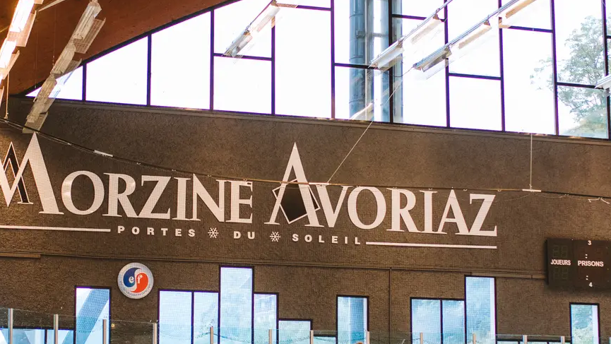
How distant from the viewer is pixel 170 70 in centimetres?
2085

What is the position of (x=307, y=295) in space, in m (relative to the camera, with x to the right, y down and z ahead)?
(0.04, 2.33, 20.35)

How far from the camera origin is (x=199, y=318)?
19.7 metres

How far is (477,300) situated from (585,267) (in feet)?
7.47

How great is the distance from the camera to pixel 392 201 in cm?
2126

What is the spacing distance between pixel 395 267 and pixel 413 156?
7.60 ft

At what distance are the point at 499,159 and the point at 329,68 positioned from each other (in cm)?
393

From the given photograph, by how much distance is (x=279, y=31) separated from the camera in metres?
21.8

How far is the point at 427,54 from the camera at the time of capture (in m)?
23.2

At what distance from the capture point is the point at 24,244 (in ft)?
62.6

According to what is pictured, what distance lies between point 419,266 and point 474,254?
3.92 feet

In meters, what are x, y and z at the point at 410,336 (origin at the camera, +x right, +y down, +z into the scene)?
(1.77, 2.77, 18.22)

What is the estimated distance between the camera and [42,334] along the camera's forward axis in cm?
1589

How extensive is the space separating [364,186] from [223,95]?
3.24 m

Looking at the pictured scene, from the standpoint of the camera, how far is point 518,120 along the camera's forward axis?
22.8 m

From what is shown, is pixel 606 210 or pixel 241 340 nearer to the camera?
pixel 241 340

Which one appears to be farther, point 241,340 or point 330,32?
point 330,32

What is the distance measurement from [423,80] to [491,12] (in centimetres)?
236

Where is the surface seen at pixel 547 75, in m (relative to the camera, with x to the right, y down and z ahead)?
(5.11, -2.04, 23.28)

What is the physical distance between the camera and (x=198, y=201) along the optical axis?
20.2 meters
